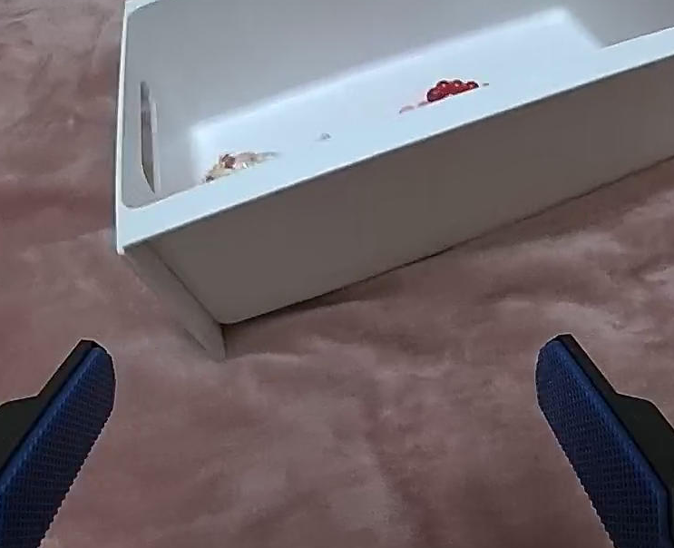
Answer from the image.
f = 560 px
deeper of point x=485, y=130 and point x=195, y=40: point x=195, y=40
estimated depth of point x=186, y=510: 21.4 centimetres
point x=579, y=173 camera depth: 24.3 centimetres
